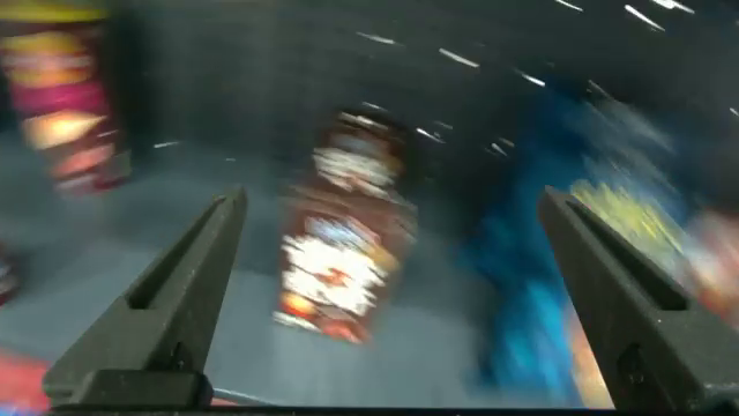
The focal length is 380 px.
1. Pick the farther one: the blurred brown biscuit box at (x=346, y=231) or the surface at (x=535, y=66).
the surface at (x=535, y=66)
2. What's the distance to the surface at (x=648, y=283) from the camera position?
3.2 inches
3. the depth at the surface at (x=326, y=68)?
17.2 inches
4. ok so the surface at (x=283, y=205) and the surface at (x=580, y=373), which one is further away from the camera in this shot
the surface at (x=283, y=205)
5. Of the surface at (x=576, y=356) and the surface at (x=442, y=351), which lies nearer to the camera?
the surface at (x=576, y=356)
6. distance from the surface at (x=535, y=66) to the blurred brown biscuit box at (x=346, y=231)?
11.7 inches
